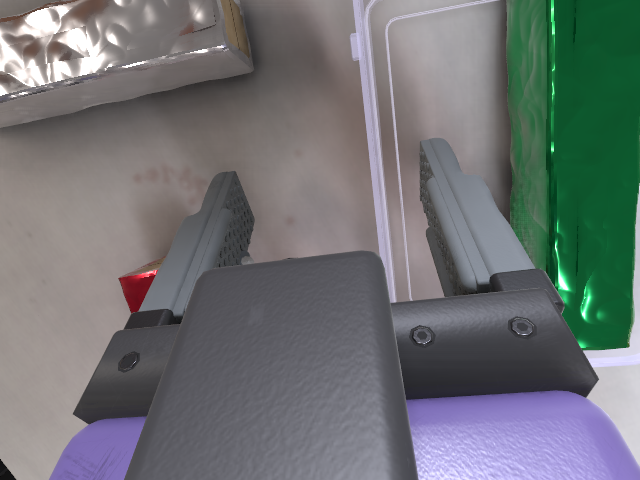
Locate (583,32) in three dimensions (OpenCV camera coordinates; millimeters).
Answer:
(89, -70, 120)

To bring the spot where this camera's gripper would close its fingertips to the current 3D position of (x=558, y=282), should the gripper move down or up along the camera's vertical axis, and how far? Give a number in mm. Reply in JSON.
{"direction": "down", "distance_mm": 41}

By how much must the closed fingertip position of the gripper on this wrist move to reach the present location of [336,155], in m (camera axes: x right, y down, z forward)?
(0.004, -0.017, 0.021)

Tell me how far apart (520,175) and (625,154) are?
35 millimetres

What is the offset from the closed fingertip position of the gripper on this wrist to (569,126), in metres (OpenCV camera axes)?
(0.084, -0.015, -0.030)

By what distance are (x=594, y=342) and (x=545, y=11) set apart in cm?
12.5

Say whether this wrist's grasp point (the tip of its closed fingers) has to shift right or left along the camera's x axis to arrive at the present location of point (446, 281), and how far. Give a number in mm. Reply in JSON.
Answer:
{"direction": "right", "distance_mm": 37}

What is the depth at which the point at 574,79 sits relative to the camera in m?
0.123

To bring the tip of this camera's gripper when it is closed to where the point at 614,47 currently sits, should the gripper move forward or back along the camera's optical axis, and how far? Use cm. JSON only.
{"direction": "back", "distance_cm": 3.6}

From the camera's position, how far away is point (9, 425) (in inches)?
9.44

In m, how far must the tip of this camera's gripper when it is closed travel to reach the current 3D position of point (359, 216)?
0.034

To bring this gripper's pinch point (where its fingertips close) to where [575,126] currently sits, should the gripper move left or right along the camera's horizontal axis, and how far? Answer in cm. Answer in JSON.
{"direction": "right", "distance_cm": 8.6}

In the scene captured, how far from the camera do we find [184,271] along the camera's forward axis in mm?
108

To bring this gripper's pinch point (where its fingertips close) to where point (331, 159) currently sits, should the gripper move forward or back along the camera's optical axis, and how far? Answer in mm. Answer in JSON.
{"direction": "forward", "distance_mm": 22}

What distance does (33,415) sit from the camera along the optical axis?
235 millimetres

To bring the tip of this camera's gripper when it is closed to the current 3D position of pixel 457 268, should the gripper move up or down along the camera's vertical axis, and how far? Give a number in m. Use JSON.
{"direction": "down", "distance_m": 0.032}

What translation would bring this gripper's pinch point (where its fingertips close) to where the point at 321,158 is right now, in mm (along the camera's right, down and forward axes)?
(-4, -16, 23)

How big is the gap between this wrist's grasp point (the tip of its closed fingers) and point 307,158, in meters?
0.030

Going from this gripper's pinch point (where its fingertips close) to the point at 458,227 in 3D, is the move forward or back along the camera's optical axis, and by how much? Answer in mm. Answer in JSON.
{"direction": "back", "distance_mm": 55}
